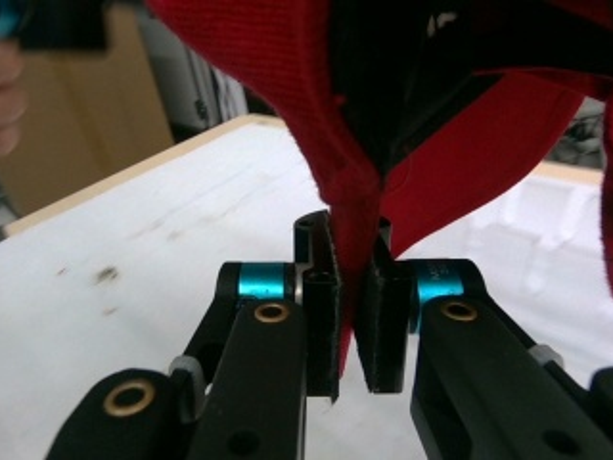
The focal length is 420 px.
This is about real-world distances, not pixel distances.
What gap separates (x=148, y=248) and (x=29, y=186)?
1616 mm

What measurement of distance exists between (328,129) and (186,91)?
229.1 centimetres

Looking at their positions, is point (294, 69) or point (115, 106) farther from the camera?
point (115, 106)

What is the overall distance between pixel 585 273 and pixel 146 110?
189.7 cm

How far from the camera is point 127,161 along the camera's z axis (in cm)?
187.9

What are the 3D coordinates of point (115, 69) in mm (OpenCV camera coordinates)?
(-786, -660, 1684)

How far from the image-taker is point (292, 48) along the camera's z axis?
0.062 m

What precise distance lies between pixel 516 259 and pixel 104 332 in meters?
0.296

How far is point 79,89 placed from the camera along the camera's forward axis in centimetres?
161.6

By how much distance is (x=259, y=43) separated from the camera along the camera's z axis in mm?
63

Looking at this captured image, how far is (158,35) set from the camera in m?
2.045

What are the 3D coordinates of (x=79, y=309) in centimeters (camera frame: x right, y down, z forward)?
(-19.0, 6.6, 34.1)

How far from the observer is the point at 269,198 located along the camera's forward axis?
1.496 ft

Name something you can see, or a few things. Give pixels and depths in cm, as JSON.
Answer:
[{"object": "red fabric", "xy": [349, 144], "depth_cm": 7.4}]

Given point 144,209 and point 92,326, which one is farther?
point 144,209

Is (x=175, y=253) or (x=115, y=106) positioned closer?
(x=175, y=253)

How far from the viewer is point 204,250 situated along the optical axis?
1.274 feet

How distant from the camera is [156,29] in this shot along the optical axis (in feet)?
6.660
